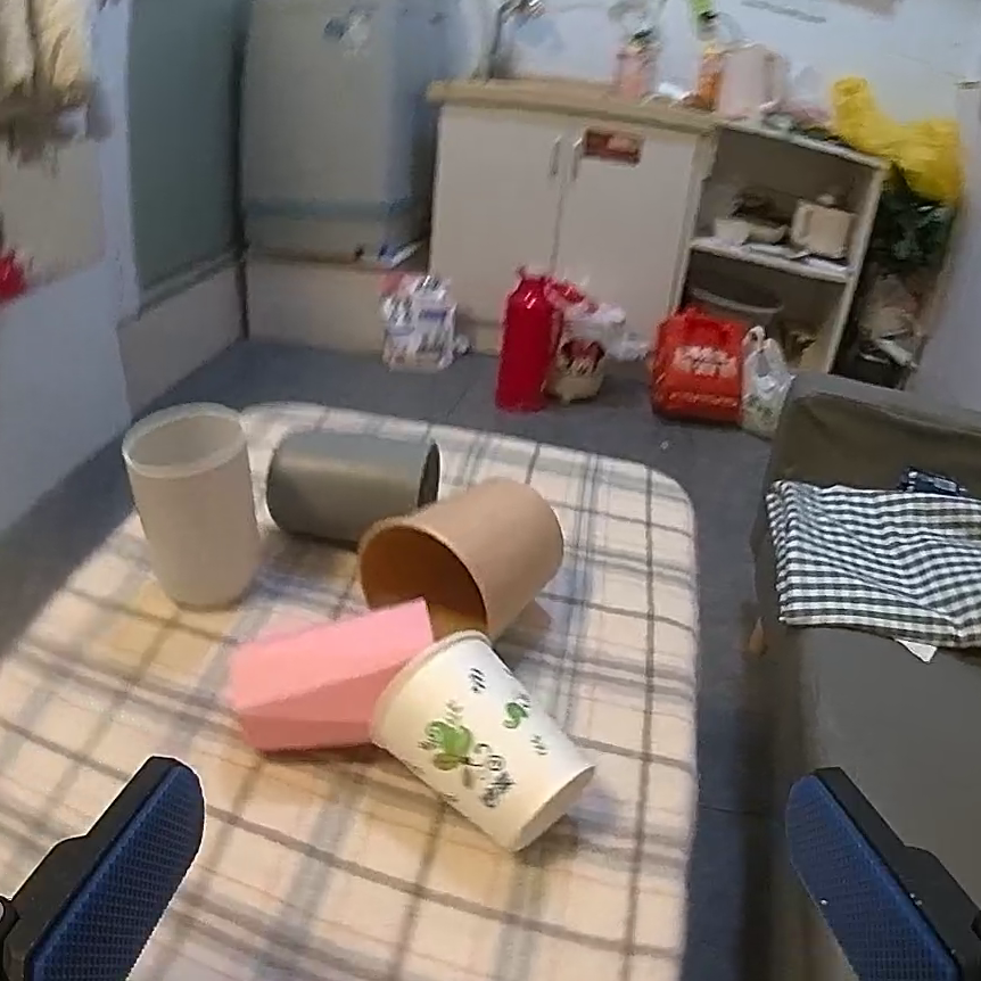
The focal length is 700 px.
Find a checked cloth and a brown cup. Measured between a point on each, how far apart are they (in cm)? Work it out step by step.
Checked cloth: pixel (918, 567), depth ≈ 79.0 cm
Brown cup: pixel (476, 552), depth ≈ 34.3 cm
Gap across the image ≈ 55.3 cm
Depth gap = 79.0 - 34.3 = 44.7 cm
Total distance = sqrt(gap across the image^2 + depth gap^2) = sqrt(55.3^2 + 44.7^2) = 71.1 cm
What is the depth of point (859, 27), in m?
1.445
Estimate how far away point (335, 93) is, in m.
1.529
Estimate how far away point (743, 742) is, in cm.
98.0
